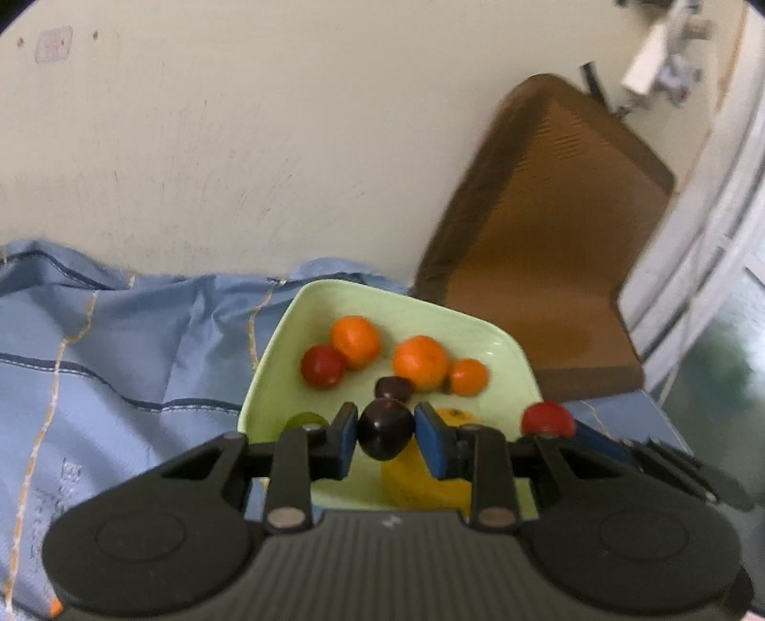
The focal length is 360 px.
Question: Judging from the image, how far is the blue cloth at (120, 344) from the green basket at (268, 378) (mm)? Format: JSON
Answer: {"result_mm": 132}

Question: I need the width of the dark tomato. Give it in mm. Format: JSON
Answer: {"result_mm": 23}

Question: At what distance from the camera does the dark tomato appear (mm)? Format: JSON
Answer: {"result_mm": 143}

